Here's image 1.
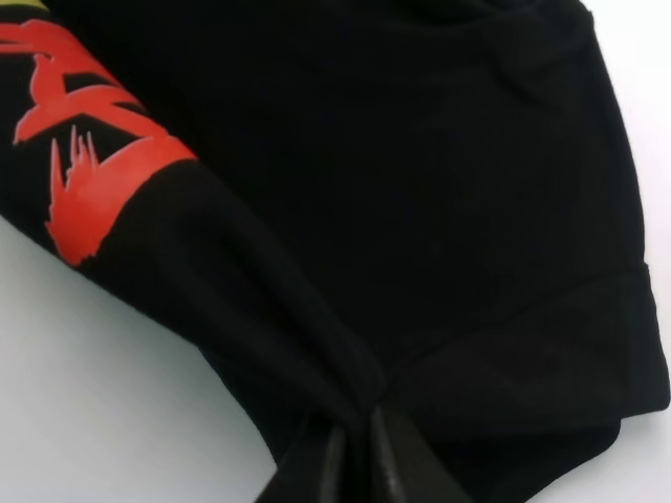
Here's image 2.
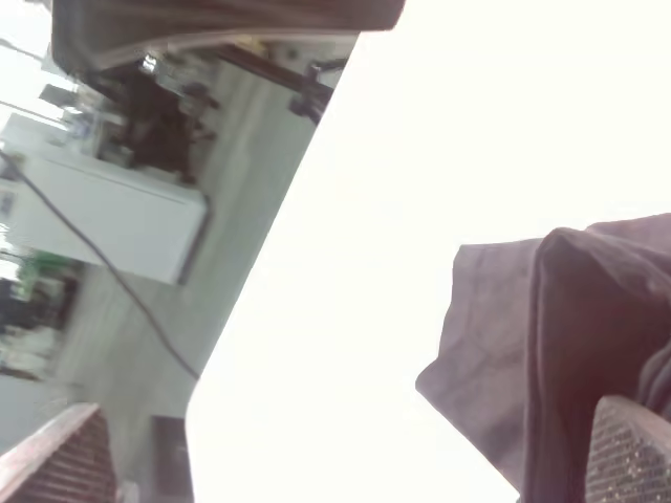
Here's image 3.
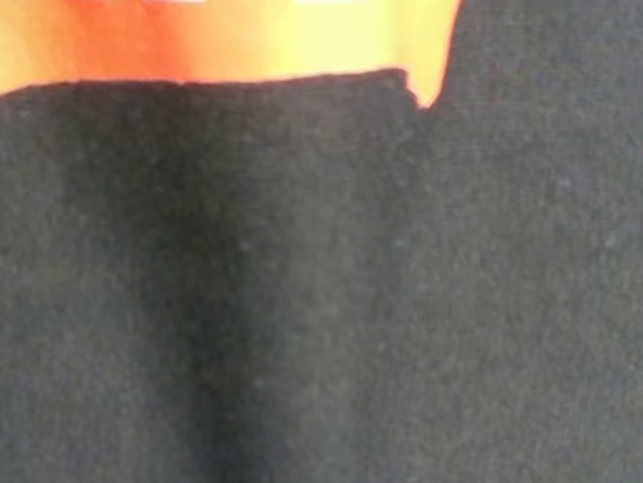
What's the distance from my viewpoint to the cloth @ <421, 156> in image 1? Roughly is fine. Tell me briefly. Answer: It's roughly 258 mm from the lens.
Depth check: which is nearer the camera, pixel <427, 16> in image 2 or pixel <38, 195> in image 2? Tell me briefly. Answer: That would be pixel <427, 16> in image 2.
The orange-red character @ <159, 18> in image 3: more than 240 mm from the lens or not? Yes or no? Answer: no
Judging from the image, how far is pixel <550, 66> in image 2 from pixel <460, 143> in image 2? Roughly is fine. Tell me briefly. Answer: 69 mm
